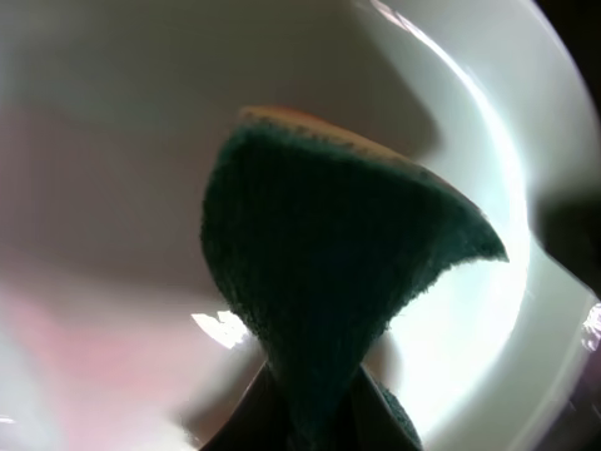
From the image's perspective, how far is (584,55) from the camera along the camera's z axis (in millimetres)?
110

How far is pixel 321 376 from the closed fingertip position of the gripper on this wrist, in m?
0.03

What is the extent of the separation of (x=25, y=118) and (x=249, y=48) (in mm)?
50

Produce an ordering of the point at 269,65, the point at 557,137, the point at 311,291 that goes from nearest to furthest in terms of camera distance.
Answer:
1. the point at 311,291
2. the point at 269,65
3. the point at 557,137

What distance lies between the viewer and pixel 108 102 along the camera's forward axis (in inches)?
3.46

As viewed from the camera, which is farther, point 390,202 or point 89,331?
point 89,331

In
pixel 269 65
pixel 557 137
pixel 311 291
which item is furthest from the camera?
pixel 557 137

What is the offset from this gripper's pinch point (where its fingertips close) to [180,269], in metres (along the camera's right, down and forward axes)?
(-0.032, -0.023, 0.008)

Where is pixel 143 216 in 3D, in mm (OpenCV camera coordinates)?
(-37, -2, 97)

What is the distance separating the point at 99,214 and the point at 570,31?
13.0 centimetres

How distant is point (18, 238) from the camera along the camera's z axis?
9.5cm

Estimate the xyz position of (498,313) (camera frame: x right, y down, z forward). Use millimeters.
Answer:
(64, 28, 128)

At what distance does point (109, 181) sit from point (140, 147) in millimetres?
11

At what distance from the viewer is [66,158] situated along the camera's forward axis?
0.297 feet

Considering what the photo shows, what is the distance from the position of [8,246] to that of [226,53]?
0.07 m

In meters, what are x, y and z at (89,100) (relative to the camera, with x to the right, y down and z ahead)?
(-0.045, -0.026, 0.087)

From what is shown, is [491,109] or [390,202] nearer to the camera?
[390,202]

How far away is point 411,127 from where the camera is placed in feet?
0.34

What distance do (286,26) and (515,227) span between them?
0.09 meters

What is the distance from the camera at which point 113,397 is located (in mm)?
114

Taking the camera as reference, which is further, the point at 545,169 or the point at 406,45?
the point at 545,169

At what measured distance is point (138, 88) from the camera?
3.48 inches

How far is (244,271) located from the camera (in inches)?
2.83

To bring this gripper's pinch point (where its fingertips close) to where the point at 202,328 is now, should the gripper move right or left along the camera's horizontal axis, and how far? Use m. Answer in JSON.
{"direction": "left", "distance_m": 0.028}

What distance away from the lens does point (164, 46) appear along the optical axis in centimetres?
8.6

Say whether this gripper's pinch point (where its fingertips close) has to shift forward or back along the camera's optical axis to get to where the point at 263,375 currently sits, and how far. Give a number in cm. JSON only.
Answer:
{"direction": "back", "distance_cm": 1.8}

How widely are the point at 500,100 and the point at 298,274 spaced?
3.13 inches
